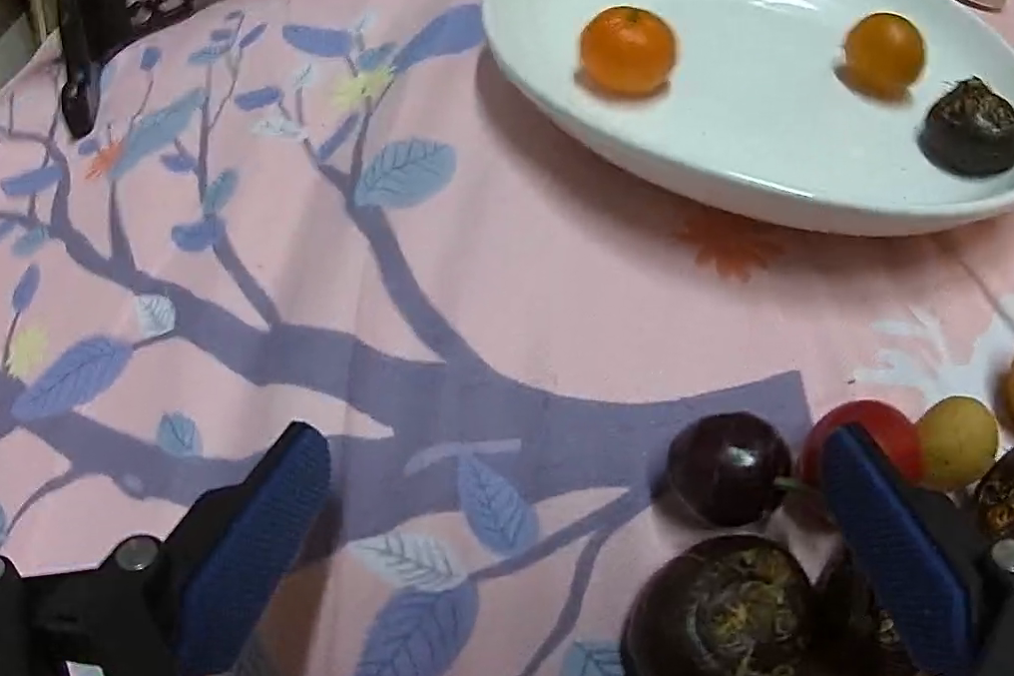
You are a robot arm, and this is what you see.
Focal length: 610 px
- Would the small orange @ (625, 48) take up more of the picture if it were relocated to the dark brown fruit @ (720, 629)'s position?
- Yes
- If the small orange @ (625, 48) and the dark brown fruit @ (720, 629) were slid sideways until both sat on one line of sight from the camera, which would block the view of the other, the small orange @ (625, 48) or the dark brown fruit @ (720, 629)?
- The dark brown fruit
